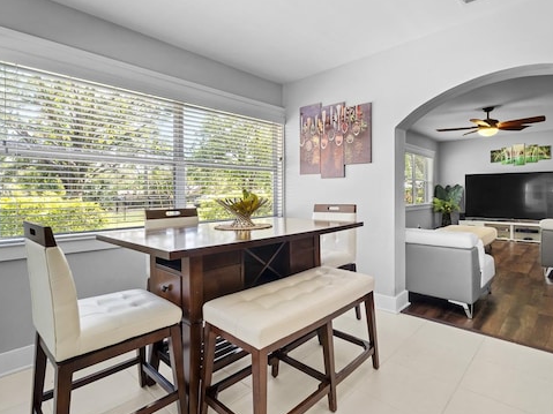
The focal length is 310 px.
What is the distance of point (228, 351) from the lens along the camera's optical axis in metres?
2.15

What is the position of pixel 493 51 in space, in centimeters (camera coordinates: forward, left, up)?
(250, -175, 125)

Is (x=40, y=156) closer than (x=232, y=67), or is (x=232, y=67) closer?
(x=40, y=156)

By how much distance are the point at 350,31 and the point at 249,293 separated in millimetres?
2449

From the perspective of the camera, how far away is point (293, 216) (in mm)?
4034

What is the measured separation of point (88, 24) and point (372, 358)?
327 centimetres

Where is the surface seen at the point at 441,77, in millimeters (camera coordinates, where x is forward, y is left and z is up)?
(2776, -1477, 1155)

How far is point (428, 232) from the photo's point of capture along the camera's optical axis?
323 centimetres

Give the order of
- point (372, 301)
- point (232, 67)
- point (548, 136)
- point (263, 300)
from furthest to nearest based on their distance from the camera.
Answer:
point (548, 136) > point (232, 67) > point (372, 301) > point (263, 300)

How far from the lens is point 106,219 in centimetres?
261

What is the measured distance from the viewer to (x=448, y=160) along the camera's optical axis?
832 centimetres

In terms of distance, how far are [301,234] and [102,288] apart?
180 centimetres

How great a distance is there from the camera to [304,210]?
3.94 metres

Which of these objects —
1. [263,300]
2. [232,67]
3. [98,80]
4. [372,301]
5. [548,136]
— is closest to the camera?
[263,300]

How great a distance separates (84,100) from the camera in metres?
2.47

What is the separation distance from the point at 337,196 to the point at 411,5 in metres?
1.88

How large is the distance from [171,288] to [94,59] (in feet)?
6.44

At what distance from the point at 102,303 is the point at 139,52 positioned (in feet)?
7.29

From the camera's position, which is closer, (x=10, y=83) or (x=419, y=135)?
(x=10, y=83)

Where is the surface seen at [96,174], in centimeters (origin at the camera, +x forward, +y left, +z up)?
(255, 145, 26)

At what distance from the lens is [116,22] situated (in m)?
2.59

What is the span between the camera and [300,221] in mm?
2431

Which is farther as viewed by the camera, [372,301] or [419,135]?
[419,135]
